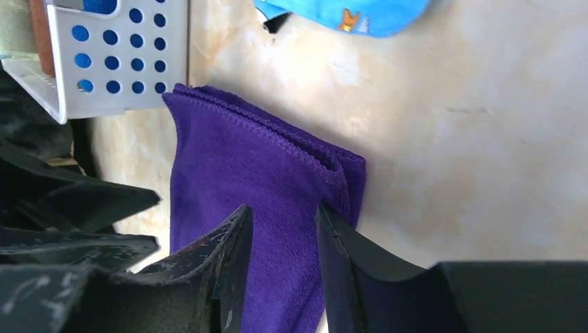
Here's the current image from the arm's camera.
Q: hand lined up w/ the pinched purple towel @ <252, 162> to within 50 mm?
A: Yep
Q: would 70 mm of forward travel leave the gripper short of the pinched purple towel @ <252, 162>
A: Nope
